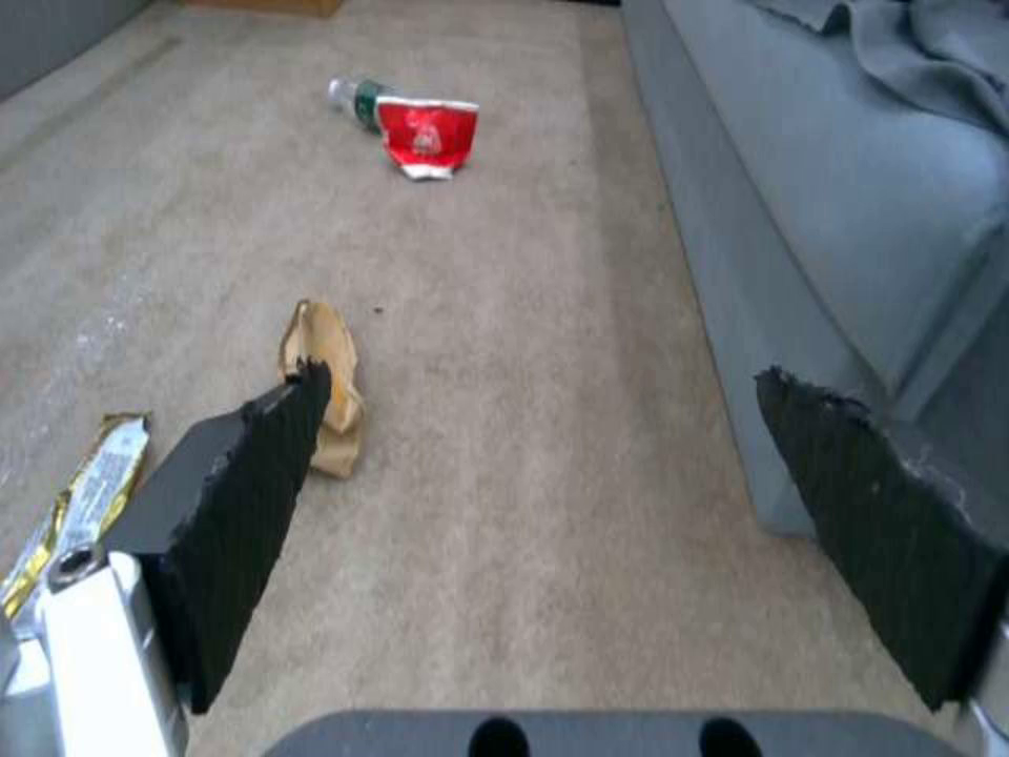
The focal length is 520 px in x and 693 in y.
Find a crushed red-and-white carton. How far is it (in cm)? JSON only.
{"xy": [429, 135], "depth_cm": 85.9}
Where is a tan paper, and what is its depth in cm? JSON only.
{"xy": [316, 334], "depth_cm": 55.8}
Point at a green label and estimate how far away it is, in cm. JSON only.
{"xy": [363, 98], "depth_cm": 93.3}
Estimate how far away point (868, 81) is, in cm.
34.5
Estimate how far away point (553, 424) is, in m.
0.575
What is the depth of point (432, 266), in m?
0.732
